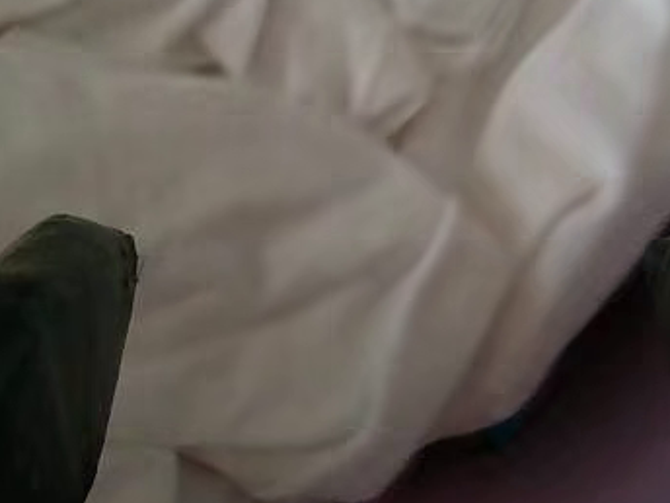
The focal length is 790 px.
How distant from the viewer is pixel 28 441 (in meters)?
0.069

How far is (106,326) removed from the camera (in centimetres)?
9.1

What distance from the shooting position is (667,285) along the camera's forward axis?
0.101 metres

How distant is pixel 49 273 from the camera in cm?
7.6

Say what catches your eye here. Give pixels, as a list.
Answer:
- crumpled white cloth [193,129]

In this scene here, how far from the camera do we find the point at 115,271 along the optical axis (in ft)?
0.300

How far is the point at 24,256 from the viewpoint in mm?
79

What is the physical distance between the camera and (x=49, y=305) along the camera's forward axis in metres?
0.073
